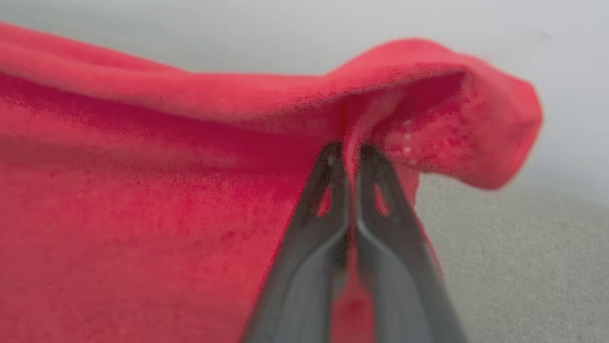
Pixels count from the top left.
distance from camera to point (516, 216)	0.414 meters
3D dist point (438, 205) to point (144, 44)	0.576 meters
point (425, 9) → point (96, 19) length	0.543 meters
